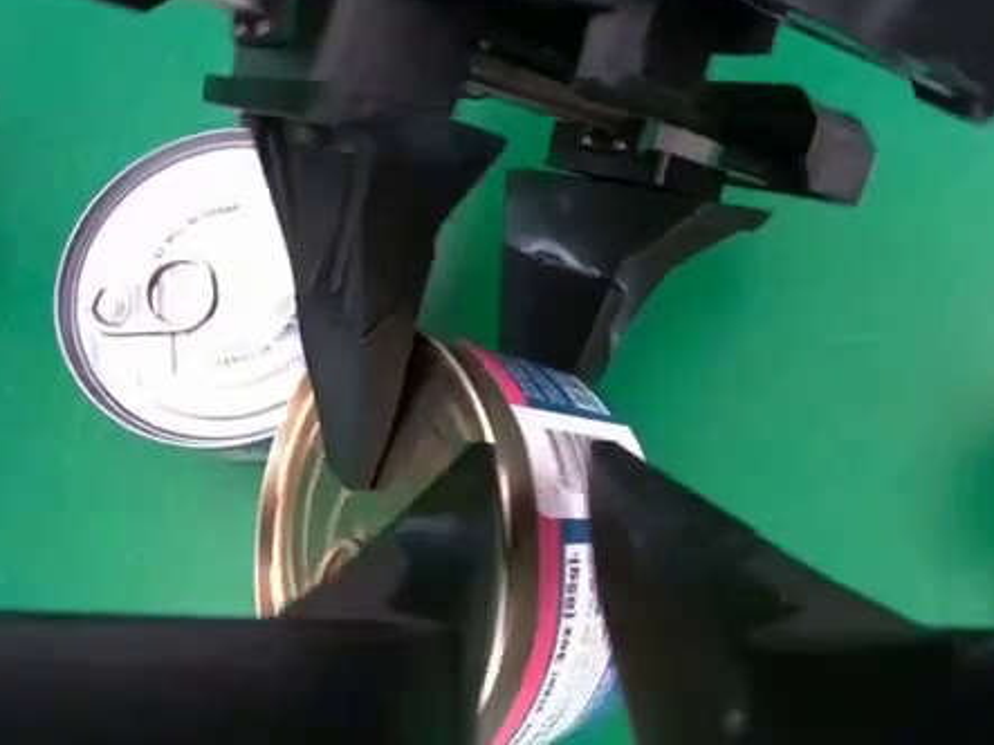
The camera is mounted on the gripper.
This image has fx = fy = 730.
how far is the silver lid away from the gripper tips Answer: Looks like 107 mm.
